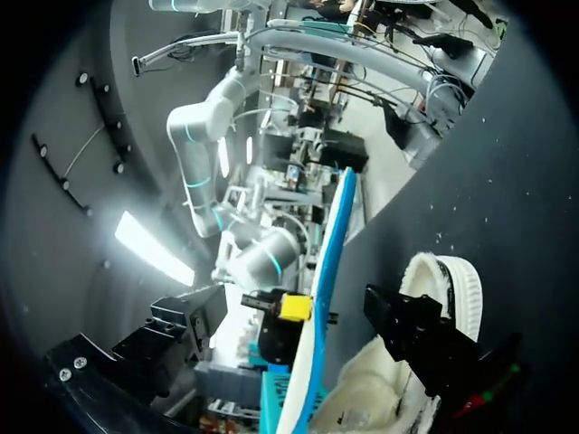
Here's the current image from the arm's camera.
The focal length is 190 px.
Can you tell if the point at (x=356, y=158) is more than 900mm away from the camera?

yes

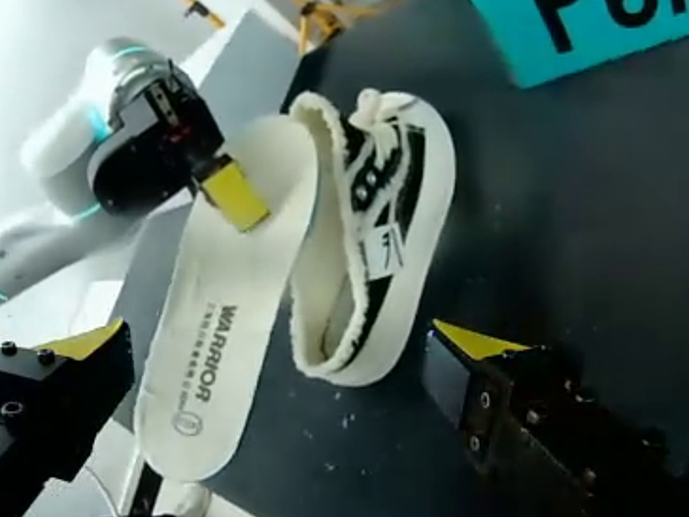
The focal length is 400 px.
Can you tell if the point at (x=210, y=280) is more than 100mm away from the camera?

yes

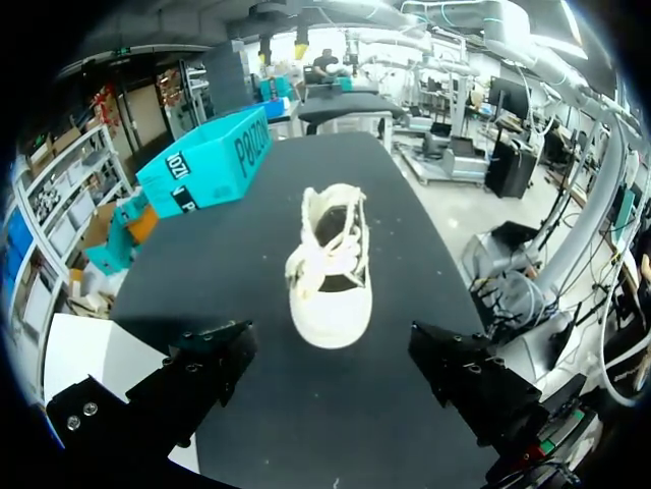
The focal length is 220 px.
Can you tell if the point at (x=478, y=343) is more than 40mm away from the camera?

yes

